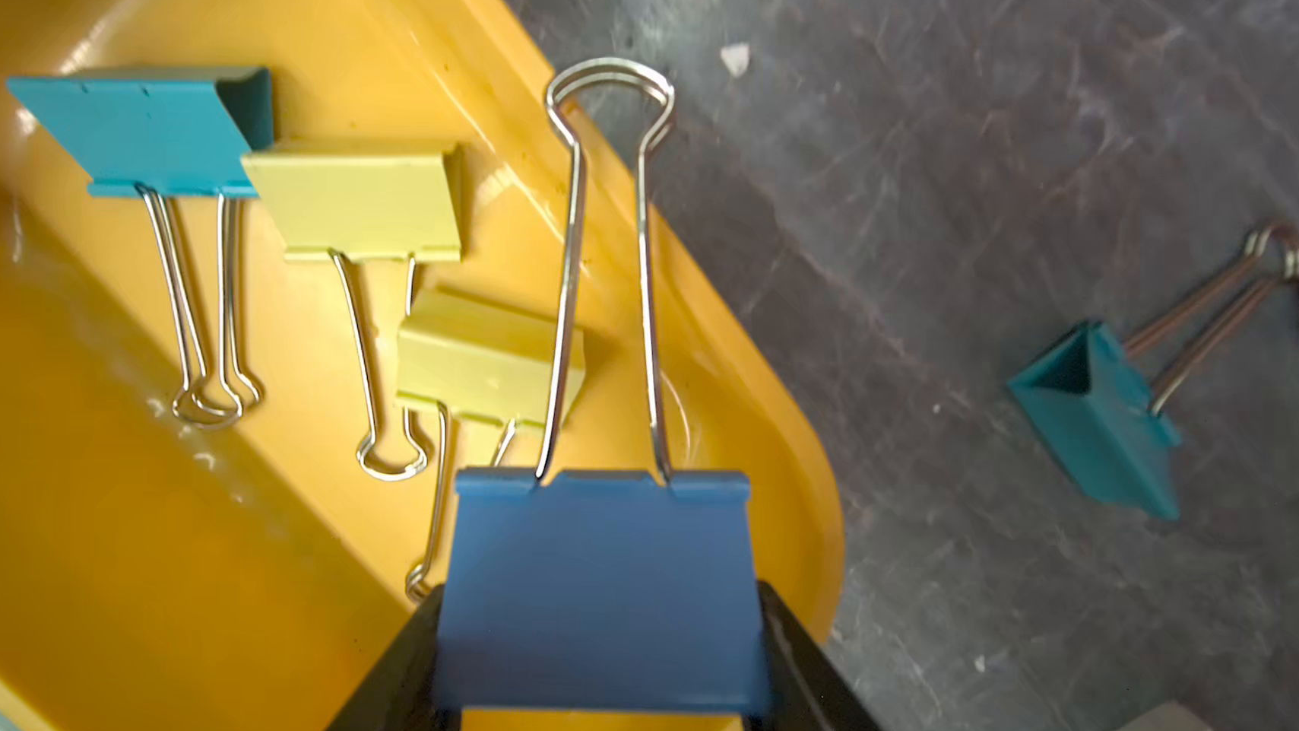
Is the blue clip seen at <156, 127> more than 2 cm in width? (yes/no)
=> Yes
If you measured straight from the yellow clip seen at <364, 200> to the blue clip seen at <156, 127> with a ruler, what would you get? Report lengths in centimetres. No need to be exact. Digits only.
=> 5
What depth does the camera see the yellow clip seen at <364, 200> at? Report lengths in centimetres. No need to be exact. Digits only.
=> 14
